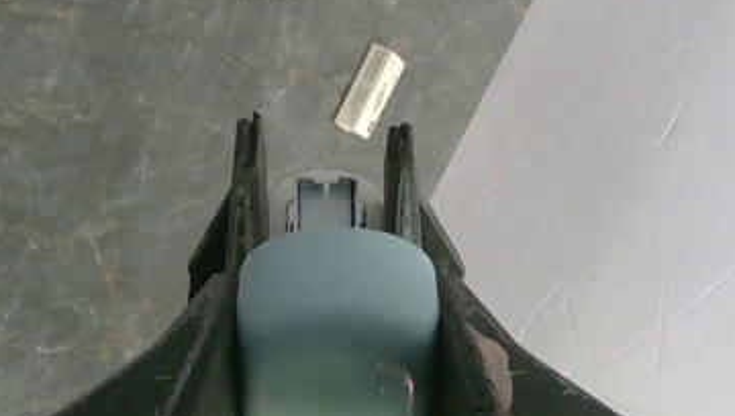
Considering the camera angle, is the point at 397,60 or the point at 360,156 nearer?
the point at 397,60

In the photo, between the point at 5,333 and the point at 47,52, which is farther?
the point at 5,333

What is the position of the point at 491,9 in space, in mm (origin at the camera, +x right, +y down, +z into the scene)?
(102, -165, 731)

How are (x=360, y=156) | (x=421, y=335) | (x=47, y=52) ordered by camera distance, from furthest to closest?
(x=360, y=156)
(x=47, y=52)
(x=421, y=335)

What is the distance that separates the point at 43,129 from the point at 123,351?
0.540ft

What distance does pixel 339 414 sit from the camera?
133 mm

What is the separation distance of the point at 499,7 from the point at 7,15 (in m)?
0.539

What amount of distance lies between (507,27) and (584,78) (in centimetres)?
10.2

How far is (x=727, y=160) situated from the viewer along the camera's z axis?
0.810 metres

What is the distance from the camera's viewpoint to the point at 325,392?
13.1cm

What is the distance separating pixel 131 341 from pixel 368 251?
344 millimetres

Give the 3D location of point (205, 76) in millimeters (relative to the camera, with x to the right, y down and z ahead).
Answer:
(-73, -59, 394)

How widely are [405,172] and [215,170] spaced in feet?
0.891

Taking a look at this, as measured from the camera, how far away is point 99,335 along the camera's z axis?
16.50 inches

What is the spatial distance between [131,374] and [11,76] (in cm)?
21.9

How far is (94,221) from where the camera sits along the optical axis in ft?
1.216

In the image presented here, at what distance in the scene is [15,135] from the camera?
30.4 centimetres

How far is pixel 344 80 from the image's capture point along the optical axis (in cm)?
53.2

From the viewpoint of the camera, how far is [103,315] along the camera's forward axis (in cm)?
41.2

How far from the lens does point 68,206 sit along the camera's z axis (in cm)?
35.0

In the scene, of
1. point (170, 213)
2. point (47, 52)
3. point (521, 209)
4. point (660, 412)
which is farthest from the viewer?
point (521, 209)

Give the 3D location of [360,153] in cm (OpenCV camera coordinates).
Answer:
(-0.6, -3.8, 61.6)
